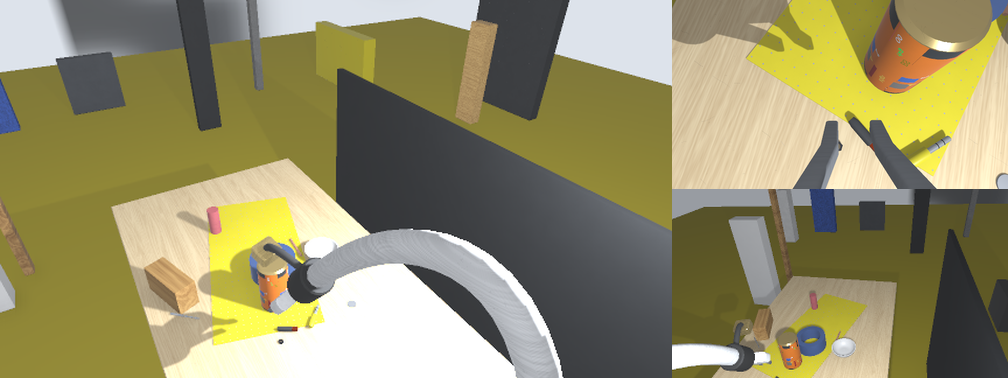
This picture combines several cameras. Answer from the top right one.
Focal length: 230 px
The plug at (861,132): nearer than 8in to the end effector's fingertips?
Yes.

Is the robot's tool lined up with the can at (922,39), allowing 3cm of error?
No.

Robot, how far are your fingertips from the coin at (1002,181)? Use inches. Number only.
8.0

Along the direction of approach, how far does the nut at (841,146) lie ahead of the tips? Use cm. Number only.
6.7

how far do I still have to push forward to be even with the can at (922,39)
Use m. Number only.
0.014

